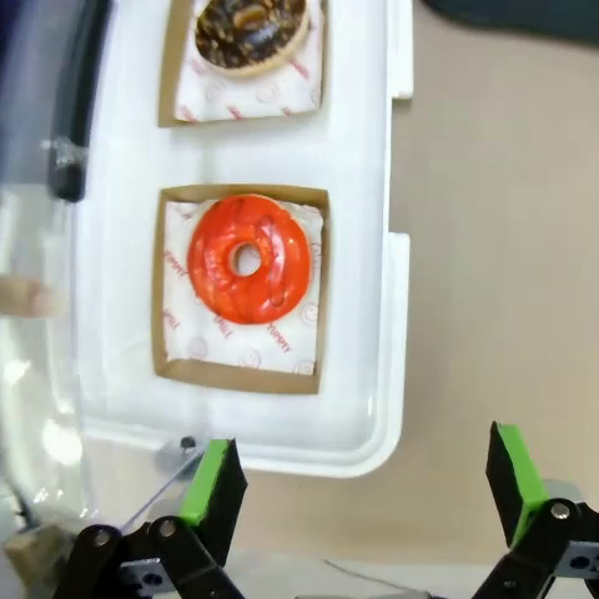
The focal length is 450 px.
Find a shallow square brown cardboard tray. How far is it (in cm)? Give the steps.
Pixel: (189, 371)
Opposite edges: (235, 390), (245, 185)
Size in the image = √((245 - 235)² + (390 - 185)²) = 205 px
Physical size ≈ 14.9 cm
Depth = focal length × physical size / size in the image = 450 × 14.9 / 205 = 32.7 cm
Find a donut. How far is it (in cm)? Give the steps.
Pixel: (258, 298)
Opposite edges: (248, 195), (248, 323)
Size in the image = 323 - 195 = 128 px
Physical size ≈ 8.9 cm
Depth = focal length × physical size / size in the image = 450 × 8.9 / 128 = 31.3 cm
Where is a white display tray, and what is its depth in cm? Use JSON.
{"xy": [342, 431], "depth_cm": 33.3}
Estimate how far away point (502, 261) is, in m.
0.32
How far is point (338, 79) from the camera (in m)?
0.32
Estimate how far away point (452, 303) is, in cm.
32.7
